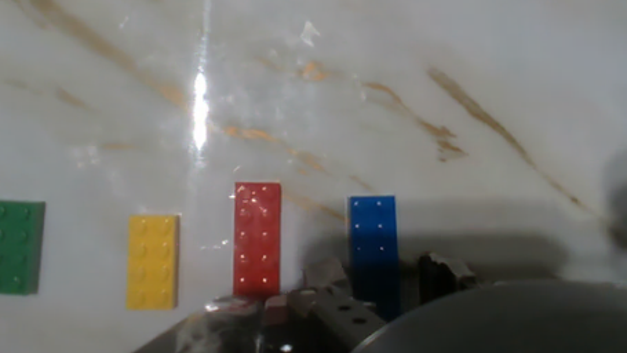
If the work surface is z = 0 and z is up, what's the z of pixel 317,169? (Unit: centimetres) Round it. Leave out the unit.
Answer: 0
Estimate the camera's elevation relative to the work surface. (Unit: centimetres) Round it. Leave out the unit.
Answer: 23
